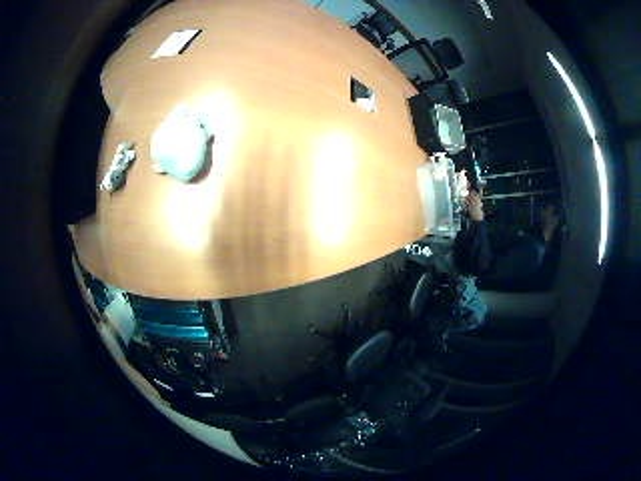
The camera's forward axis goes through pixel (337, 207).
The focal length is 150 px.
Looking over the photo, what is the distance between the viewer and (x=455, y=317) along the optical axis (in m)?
1.09

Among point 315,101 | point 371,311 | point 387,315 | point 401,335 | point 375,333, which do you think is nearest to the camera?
point 315,101

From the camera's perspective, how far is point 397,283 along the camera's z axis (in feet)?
6.65

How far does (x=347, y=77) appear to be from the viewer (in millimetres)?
527

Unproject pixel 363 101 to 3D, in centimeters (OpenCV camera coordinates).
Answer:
(10.9, -45.4, 57.4)

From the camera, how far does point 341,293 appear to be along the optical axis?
54.54 inches

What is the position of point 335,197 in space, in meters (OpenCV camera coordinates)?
(-0.009, -0.023, 0.448)

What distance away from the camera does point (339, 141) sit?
1.547 feet

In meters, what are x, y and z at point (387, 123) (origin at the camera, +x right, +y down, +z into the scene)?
(0.246, -0.410, 0.679)

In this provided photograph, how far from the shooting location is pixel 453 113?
0.88 meters

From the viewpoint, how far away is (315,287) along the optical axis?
1.22m

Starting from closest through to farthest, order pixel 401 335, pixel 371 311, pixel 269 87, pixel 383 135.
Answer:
pixel 269 87
pixel 383 135
pixel 401 335
pixel 371 311

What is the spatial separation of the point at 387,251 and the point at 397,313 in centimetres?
183.9

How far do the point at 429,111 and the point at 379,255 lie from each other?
923 mm

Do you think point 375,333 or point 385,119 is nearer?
point 385,119

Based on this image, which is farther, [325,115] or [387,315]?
[387,315]

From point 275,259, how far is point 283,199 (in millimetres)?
144

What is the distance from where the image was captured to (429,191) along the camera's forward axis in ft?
2.58

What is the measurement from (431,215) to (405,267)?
1.70m

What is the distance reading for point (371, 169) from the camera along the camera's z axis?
563 millimetres

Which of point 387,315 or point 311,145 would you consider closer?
point 311,145

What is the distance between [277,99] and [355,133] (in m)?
0.29

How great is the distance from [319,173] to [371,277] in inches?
64.43
